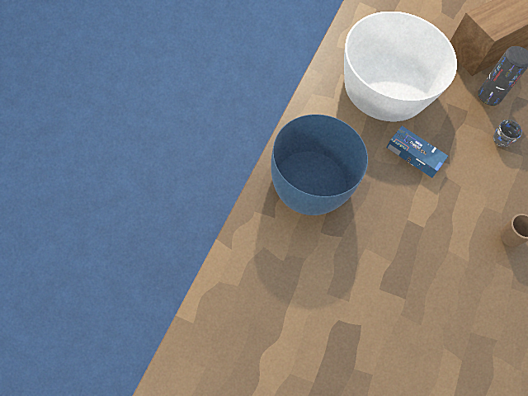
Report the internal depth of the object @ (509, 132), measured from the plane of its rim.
36 mm

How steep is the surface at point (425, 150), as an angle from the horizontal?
0°

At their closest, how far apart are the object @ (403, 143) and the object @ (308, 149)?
100 mm

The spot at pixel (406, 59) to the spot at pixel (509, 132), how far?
268 mm

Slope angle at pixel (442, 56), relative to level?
79°

